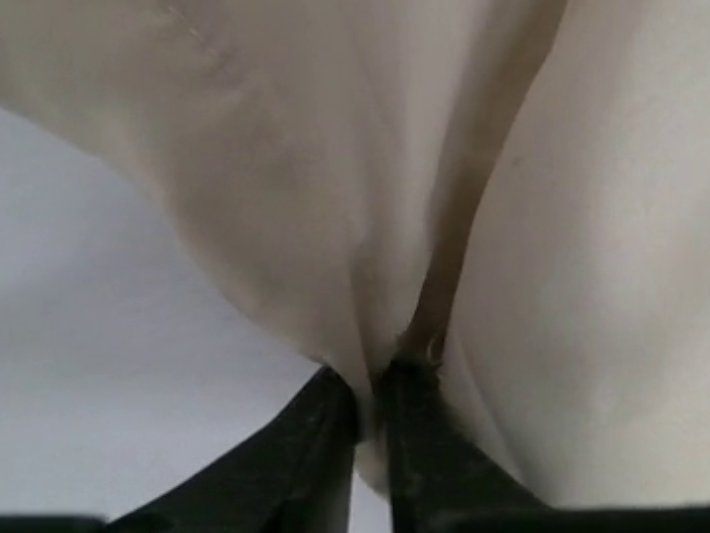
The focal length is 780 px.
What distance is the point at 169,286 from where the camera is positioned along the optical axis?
0.484ft

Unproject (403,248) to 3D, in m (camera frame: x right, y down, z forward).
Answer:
(0.008, -0.003, 0.133)

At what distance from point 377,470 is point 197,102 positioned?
0.265 feet

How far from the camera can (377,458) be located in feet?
0.511

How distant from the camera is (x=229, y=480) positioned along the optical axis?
8.9 centimetres

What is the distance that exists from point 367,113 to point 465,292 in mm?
37

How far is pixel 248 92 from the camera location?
12.3 centimetres

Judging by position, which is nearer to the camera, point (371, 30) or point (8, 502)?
point (371, 30)

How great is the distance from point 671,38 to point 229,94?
0.067 metres

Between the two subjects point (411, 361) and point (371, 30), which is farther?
point (411, 361)

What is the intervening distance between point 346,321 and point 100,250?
0.048 meters

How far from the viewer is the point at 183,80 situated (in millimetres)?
122

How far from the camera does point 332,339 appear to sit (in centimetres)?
14.1

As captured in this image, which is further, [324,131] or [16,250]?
[16,250]

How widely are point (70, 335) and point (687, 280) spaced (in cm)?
11.9

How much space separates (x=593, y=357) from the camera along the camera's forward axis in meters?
0.140

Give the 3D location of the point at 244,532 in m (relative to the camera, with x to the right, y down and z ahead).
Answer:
(-0.010, 0.024, 0.071)

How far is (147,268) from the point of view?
14.6cm

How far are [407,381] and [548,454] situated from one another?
43 millimetres

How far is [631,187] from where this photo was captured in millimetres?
124

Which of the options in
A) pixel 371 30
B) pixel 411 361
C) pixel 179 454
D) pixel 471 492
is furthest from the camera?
pixel 179 454

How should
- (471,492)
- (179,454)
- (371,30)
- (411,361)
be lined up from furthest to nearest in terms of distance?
(179,454) > (411,361) > (371,30) > (471,492)

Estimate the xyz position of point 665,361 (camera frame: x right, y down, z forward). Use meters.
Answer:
(0.058, 0.018, 0.140)
